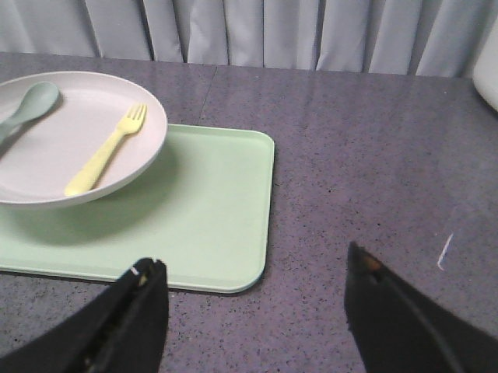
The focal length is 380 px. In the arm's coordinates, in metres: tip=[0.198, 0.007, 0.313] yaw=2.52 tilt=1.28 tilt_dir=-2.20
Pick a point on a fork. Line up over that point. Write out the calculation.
Fork: pixel (130, 123)
Where the gripper would land: below the image
Gap right in the image ≈ -0.152 m
Gap up in the image ≈ 0.351 m
Image right, in the arm's axes = (cos(yaw), sin(yaw)) = (cos(2.52), sin(2.52)) = (-0.813, 0.582)
Image up, in the arm's axes = (-sin(yaw), cos(yaw)) = (-0.582, -0.813)
Move = gap right × image right + gap up × image up = -0.152 × (-0.813, 0.582) + 0.351 × (-0.582, -0.813) = (-0.081, -0.374) m
New position = tip + move = (0.198, 0.007) + (-0.081, -0.374) = (0.117, -0.367) m
Length of the move = √((-0.081)² + (-0.374)²) = 0.383 m
Lined up to begin with (within 0.02 m)? 0.383 ≥ 0.02, so no
